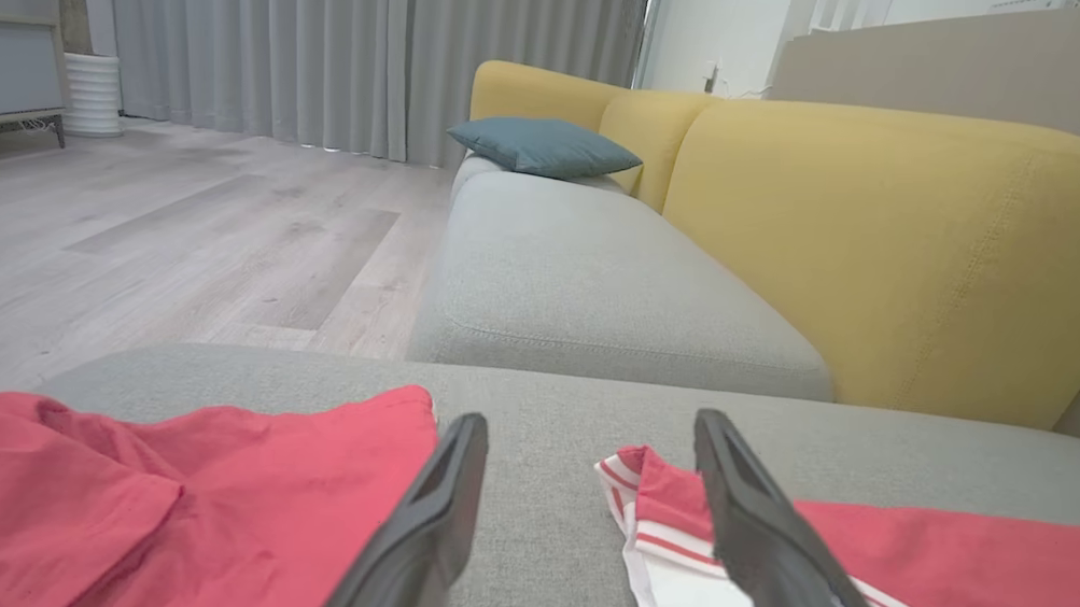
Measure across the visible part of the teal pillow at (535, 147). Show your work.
Actual size ≈ 56.3 cm
Opposite edges: (461, 144), (632, 153)
Apparent size = √((632 − 461)² + (153 − 144)²) = 171 px
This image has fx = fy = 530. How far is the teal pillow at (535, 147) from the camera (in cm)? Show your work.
Depth = focal length × actual size ÷ apparent size = 530 × 56.3 ÷ 171 = 174.5 cm
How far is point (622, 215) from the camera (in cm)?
120.8
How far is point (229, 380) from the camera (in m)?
0.362
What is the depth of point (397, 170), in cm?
306.1
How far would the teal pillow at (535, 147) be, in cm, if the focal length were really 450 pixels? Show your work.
Depth = focal length × actual size ÷ apparent size = 450 × 56.3 ÷ 171 = 148.2 cm
